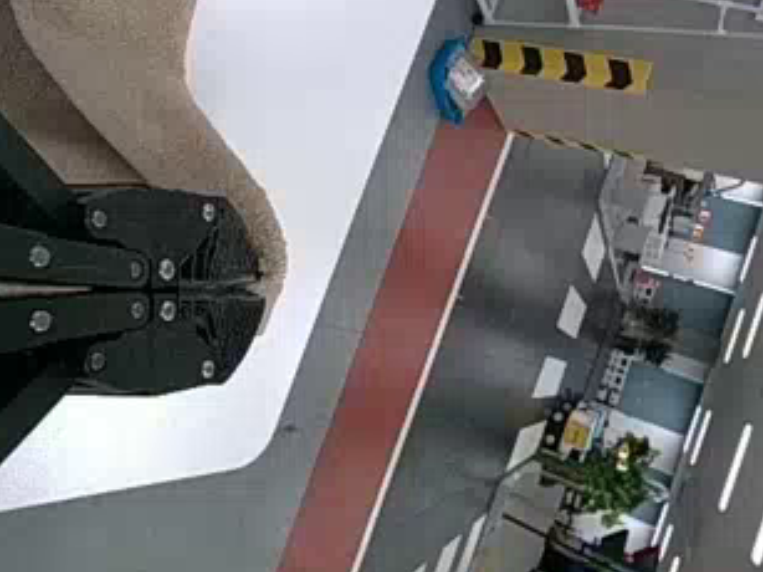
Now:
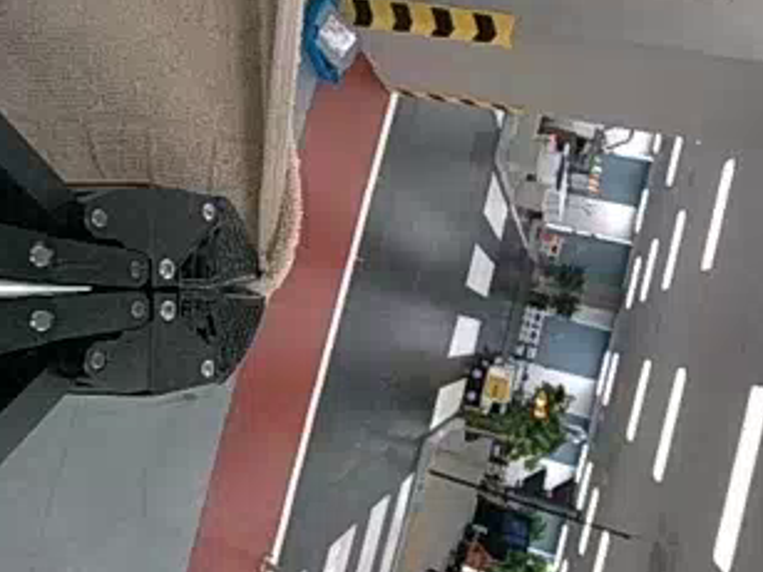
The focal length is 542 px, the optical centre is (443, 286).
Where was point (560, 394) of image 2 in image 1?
[644, 446]
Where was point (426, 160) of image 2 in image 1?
[532, 199]
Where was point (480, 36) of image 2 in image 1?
[614, 82]
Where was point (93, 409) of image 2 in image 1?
hidden
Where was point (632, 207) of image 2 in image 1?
[737, 254]
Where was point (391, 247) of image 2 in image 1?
[490, 284]
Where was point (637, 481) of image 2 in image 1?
[730, 559]
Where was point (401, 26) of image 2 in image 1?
[530, 69]
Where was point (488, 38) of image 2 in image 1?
[622, 85]
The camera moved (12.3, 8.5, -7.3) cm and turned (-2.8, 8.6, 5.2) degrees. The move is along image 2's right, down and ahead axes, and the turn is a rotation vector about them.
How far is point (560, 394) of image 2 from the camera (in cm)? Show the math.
In image 1: (644, 446)
Lens distortion: small
Without the rotation = (644, 446) rotated by (2.8, -8.6, -5.2) degrees = (566, 397)
Parallax in x = 566 - 560 = 6 px, too small to triangulate
Depth: about 1077.3 cm
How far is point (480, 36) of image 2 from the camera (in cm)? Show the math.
In image 1: (614, 82)
Lens distortion: small
Without the rotation = (614, 82) rotated by (2.8, -8.6, -5.2) degrees = (511, 47)
Parallax in x = 511 - 480 = 31 px
Pixels from centre = 511 - 443 = 68 px
Depth = (focal length * move right - pixels from centre * move ahead) / parallax = (542 * 12.3 - 68 * (-7.3)) / 31 = (6666.6 - (-496.4)) / 31 = 7163 / 31 = 231.1 cm
